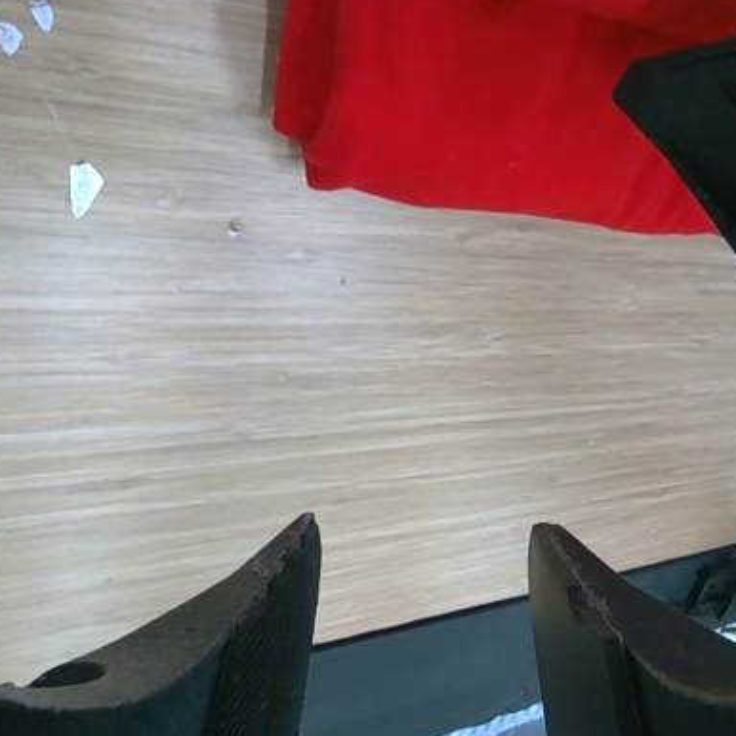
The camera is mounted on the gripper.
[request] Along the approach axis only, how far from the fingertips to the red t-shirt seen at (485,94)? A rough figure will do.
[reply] 14 centimetres or so.
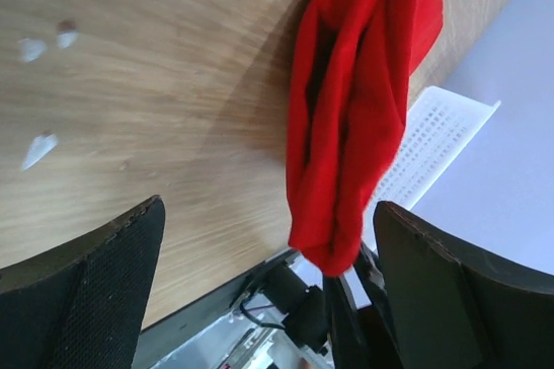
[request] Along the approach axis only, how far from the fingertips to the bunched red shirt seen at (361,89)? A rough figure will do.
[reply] 7 centimetres or so.
